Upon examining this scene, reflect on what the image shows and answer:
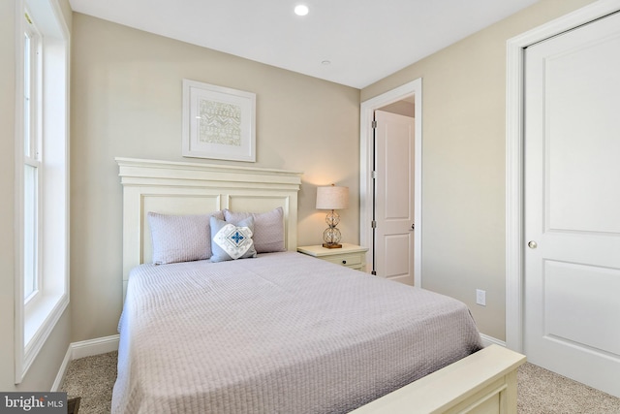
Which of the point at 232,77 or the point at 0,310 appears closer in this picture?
the point at 0,310

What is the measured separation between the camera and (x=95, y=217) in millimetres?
2320

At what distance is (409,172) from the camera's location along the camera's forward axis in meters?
3.93

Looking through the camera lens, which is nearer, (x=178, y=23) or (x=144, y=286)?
(x=144, y=286)

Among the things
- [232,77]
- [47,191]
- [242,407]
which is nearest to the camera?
[242,407]

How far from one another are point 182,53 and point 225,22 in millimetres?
542

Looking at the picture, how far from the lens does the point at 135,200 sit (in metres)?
2.37

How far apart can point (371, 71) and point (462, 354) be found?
111 inches

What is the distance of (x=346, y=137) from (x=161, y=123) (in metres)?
2.01

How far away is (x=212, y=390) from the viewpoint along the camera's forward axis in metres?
0.78

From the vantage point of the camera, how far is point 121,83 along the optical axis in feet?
7.93

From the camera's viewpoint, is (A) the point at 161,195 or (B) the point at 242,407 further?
(A) the point at 161,195

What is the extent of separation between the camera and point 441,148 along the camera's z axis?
9.20 feet

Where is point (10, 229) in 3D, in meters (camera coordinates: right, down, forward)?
(-1.08, 0.08, 1.10)

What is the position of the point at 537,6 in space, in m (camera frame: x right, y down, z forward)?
(1.59, -1.40, 2.13)

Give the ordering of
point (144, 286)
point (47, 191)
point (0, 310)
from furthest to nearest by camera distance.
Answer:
point (47, 191) → point (144, 286) → point (0, 310)

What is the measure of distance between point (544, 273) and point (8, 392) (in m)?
2.90

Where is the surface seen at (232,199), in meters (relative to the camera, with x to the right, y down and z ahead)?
(-0.72, -0.07, 2.81)

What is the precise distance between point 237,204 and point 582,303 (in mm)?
2661

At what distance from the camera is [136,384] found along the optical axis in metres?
0.82

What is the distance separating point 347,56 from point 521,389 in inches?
115

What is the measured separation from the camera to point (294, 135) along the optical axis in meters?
3.26

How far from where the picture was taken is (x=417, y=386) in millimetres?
1079
